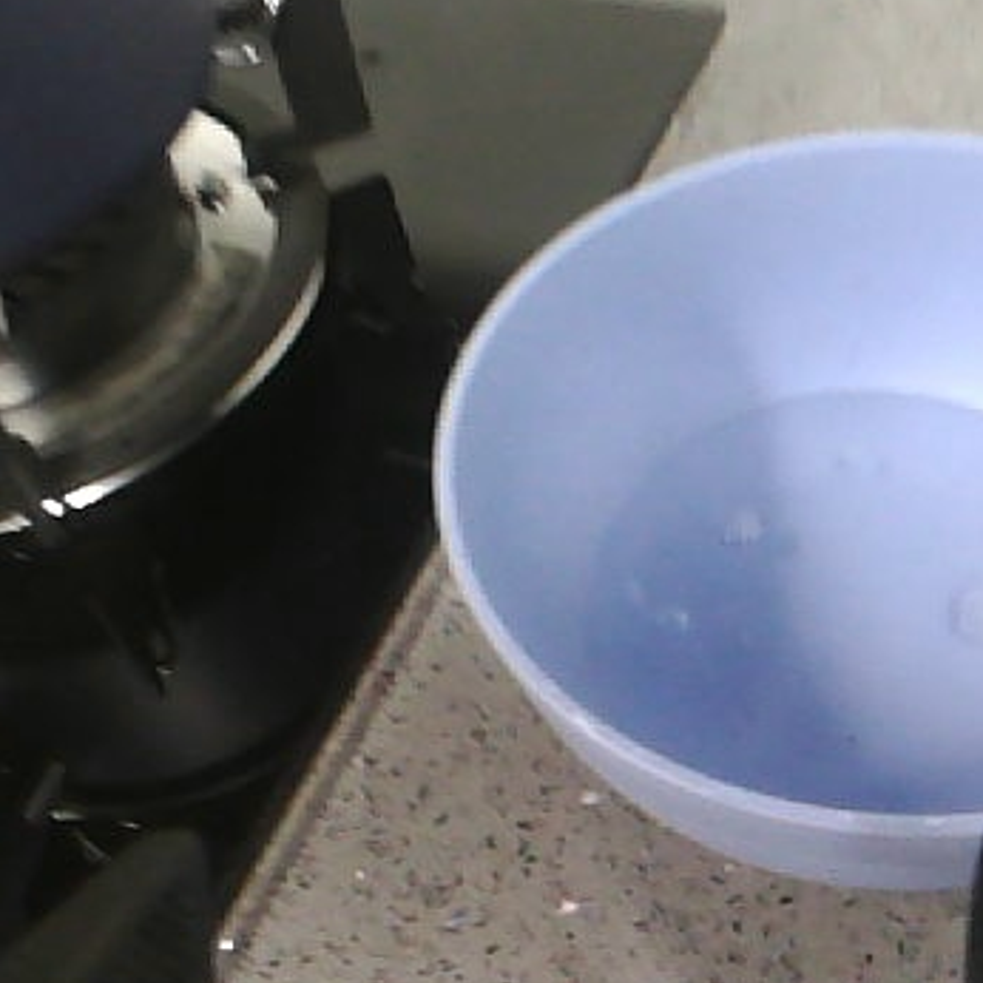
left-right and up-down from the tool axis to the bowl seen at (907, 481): 6.7 cm to the right, 2.1 cm down
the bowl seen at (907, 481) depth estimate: 29.3 cm
